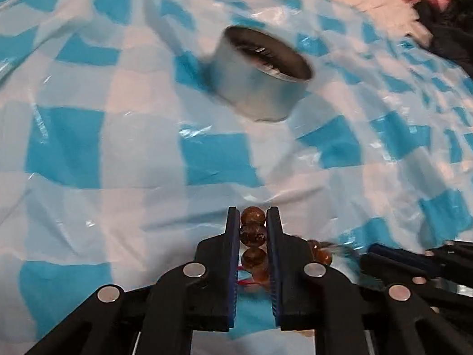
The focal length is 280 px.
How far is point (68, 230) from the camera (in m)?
0.133
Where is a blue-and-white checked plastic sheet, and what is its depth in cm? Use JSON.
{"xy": [63, 150], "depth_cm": 15.4}
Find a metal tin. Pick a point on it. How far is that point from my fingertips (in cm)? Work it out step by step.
Where the fingertips would meet: at (247, 218), depth ≈ 13.1 cm
Metal tin: at (254, 70), depth ≈ 22.1 cm
Forward = object depth − fingertip depth = 22.1 − 13.1 = 9.0 cm
Right of the fingertips ≈ 0.6 cm
Down from the fingertips ≈ -9.6 cm
Total distance = √(forward² + right² + down²) = √(9.0² + 0.6² + (-9.6)²) = 13.2 cm
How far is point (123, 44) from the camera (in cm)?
25.1
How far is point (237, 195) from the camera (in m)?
0.177
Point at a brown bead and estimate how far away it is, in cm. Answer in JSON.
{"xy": [252, 215], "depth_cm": 13.1}
